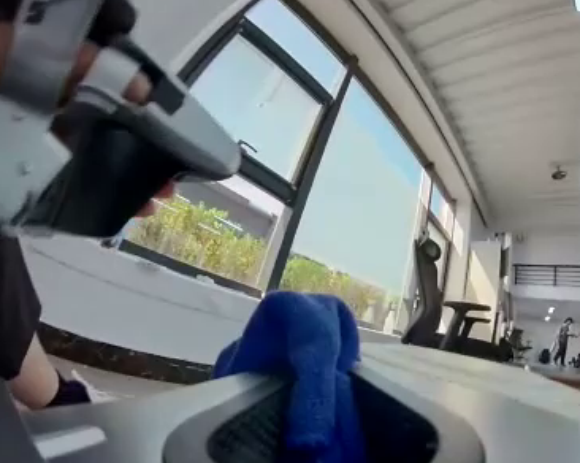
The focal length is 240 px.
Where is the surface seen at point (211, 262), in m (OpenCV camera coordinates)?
(-0.400, 0.153, 1.204)

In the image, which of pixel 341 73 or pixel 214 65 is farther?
pixel 341 73

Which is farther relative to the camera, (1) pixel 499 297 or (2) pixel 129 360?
(1) pixel 499 297

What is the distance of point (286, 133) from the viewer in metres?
1.513

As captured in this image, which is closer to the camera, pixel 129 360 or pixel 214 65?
pixel 129 360

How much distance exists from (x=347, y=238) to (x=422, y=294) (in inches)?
29.92

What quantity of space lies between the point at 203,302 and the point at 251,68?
138.8 cm

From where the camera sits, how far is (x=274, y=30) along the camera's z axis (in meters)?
1.516

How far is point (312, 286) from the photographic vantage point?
5.164 ft

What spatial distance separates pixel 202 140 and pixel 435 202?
10.804 ft

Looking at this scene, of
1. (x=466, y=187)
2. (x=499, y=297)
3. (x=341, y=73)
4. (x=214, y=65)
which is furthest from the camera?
(x=466, y=187)

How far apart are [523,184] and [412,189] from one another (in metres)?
1.982

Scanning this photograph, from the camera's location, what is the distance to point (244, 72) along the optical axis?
4.466 ft

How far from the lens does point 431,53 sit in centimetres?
171.1

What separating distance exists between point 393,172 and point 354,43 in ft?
4.224

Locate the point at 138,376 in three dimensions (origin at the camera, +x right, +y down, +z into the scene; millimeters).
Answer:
(-528, 473, 681)

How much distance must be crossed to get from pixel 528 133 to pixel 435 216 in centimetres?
153.6

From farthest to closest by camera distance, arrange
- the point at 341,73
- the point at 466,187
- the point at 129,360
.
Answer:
the point at 466,187 → the point at 341,73 → the point at 129,360

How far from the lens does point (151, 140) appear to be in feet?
0.405

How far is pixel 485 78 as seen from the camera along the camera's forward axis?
1637 millimetres

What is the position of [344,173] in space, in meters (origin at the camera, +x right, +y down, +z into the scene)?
(0.425, -0.464, 1.842)

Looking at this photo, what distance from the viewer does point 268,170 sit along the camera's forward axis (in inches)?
54.15

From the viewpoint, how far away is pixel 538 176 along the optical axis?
87.87 inches
